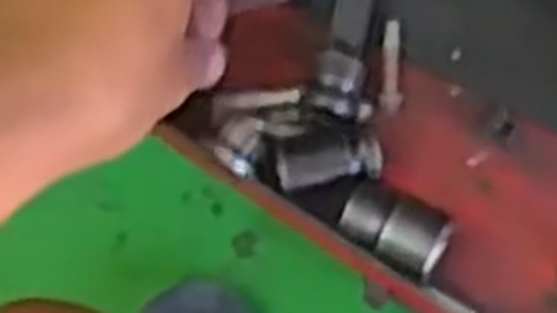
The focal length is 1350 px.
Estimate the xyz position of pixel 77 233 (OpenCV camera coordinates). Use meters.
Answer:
(-0.153, 0.059, 1.037)

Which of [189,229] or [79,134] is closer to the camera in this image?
[79,134]

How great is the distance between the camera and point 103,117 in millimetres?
443

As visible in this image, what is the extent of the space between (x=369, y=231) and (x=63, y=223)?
0.56 m

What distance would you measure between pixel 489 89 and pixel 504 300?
89 millimetres

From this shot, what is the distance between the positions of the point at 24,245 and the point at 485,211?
1.827 feet

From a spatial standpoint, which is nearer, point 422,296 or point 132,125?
point 132,125

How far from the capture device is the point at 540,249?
0.53m

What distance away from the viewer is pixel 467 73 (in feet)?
1.82

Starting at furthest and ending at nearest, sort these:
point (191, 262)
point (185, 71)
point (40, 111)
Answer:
point (191, 262)
point (185, 71)
point (40, 111)

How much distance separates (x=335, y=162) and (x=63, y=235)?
548mm

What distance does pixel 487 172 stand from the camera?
538mm

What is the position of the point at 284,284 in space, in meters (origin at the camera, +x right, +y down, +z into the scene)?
(0.004, 0.096, 1.023)

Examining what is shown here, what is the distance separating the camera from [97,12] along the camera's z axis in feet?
1.44

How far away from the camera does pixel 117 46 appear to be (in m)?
0.44

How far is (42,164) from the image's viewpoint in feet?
1.40

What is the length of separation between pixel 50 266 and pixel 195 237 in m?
0.11

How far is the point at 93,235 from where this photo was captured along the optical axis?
1.04 m

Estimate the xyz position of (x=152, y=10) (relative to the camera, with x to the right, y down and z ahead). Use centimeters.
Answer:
(-4.2, -4.9, 45.1)

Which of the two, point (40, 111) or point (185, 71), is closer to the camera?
point (40, 111)

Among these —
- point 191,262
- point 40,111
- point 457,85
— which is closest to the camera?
point 40,111

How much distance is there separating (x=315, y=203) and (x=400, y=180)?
1.68 inches

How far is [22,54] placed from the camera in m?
0.42
